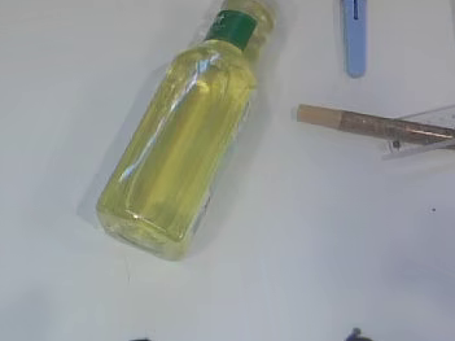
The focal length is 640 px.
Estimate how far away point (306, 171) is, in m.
0.462
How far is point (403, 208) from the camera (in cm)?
45.8
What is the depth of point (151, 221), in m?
0.379
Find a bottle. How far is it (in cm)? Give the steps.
Location: (153, 200)
Edge pixels: (153, 97), (235, 134)
Span in the image = √((235 - 153)² + (134 - 97)²) = 90 px
True span ≈ 5.8 cm
Depth = focal length × true span / span in the image = 640 × 5.8 / 90 = 41.2 cm
